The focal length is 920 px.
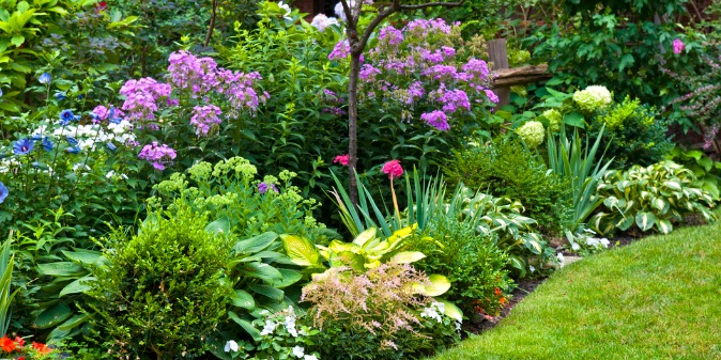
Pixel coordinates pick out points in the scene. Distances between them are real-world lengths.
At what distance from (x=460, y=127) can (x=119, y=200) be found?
2.69m

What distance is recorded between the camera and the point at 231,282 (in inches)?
174

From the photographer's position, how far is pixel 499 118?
8.00 metres

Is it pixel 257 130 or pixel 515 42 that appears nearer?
pixel 257 130

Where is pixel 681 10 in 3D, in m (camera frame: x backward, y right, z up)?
(-8.86, 3.10, 1.64)

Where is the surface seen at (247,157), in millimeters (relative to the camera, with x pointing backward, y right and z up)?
(-5955, -728, 145)

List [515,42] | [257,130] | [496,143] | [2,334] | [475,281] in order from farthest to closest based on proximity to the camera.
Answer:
1. [515,42]
2. [496,143]
3. [257,130]
4. [475,281]
5. [2,334]

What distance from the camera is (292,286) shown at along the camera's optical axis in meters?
4.83

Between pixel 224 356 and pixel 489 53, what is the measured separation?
5.63 m

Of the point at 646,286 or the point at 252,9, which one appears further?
the point at 252,9

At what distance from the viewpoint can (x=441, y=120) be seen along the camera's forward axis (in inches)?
249

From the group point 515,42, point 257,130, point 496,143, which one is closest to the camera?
point 257,130

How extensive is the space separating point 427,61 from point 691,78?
10.6 feet

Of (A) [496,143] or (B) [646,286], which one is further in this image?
(A) [496,143]

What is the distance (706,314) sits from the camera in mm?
4939

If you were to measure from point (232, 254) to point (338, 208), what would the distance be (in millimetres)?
1660

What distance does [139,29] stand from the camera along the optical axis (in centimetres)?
784

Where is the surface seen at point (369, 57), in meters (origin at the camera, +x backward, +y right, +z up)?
(-6.70, 0.07, 0.89)

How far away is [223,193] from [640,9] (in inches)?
202

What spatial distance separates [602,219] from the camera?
7.23 metres

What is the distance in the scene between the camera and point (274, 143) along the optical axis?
20.1 ft

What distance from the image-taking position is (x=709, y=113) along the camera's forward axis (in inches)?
332

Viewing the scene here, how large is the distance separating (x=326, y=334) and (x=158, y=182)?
1.79 meters
